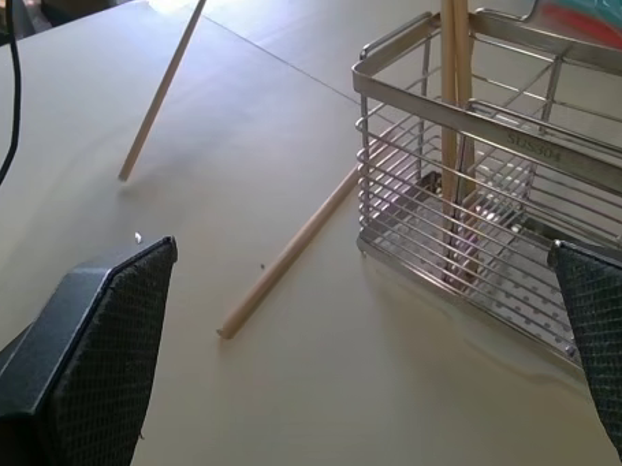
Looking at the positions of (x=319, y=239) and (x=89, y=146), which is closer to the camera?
(x=319, y=239)

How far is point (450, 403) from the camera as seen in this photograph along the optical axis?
28.5cm

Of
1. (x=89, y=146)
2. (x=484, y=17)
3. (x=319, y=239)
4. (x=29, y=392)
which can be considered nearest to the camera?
(x=29, y=392)

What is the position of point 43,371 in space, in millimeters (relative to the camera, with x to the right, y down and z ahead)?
(-30, 16, 59)

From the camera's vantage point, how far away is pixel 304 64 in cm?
57.6

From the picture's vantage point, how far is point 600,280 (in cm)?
8.8

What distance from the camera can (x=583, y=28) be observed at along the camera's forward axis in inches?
19.72

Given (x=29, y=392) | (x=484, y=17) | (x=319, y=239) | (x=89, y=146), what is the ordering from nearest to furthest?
(x=29, y=392) < (x=484, y=17) < (x=319, y=239) < (x=89, y=146)

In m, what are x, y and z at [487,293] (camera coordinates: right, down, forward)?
(0.107, 0.036, 0.333)

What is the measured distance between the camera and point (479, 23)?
0.928 feet

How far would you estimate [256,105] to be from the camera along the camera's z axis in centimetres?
52.1

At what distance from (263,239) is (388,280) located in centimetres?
9.4

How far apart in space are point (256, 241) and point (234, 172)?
0.087 metres

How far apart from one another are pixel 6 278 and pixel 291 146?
0.246 meters

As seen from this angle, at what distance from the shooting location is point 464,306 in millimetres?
323

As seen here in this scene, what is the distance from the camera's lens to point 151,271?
0.089 meters

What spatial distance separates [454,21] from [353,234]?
15.8 cm

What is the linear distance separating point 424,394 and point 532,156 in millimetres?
143

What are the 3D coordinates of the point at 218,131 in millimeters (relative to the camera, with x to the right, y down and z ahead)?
(-86, -93, 492)

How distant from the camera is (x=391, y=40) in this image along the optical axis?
0.285m

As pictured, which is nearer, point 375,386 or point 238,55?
point 375,386

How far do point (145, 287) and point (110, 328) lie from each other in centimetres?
1.5

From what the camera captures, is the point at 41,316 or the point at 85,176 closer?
the point at 41,316
